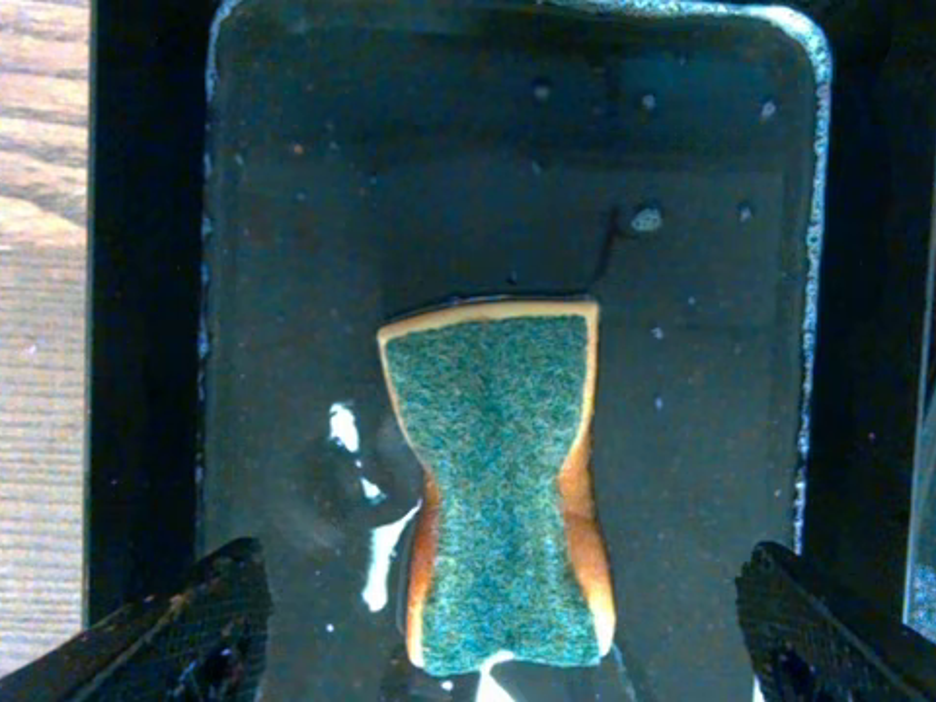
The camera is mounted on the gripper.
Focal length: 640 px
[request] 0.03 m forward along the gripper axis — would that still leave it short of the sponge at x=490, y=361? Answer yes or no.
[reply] yes
